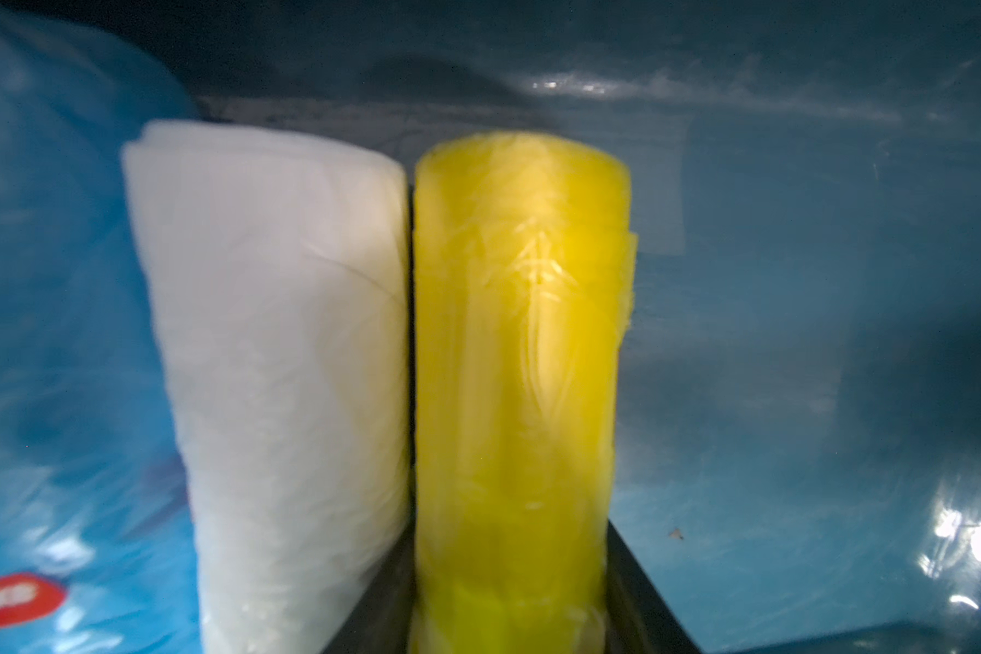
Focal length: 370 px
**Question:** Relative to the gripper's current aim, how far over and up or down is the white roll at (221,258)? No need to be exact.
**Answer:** 0.04 m to the left; 0.07 m up

